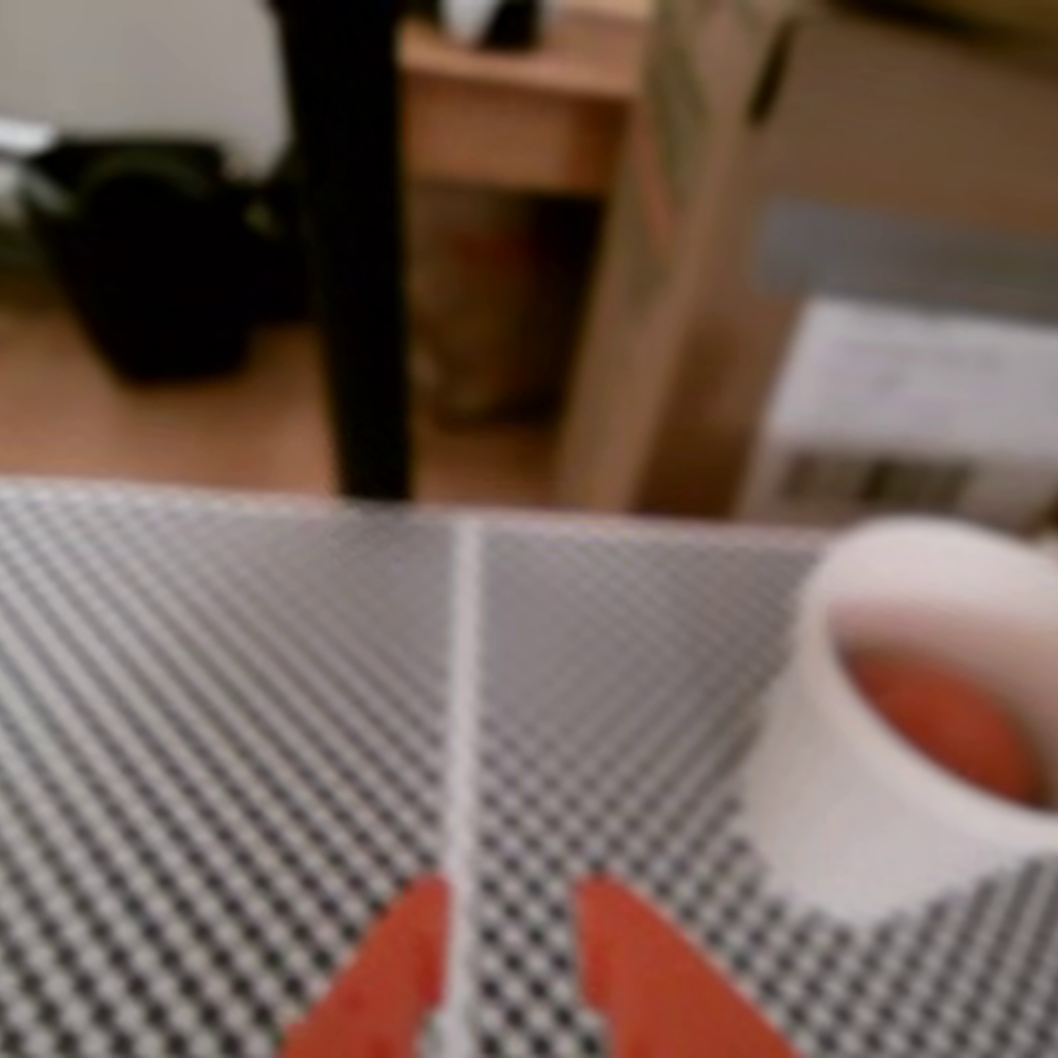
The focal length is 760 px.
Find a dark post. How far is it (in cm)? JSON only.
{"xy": [342, 245], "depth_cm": 25.2}
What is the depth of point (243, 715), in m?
0.264
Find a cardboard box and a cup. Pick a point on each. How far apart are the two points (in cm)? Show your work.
Cardboard box: at (942, 265), depth ≈ 41.1 cm
Cup: at (854, 807), depth ≈ 19.7 cm
Difference in the image plane ≈ 25.4 cm
Depth difference = 41.1 - 19.7 = 21.4 cm
Total distance = √(difference in the image plane² + depth difference²) = √(25.4² + 21.4²) = 33.2 cm
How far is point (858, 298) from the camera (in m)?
0.421
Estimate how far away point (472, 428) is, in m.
1.232
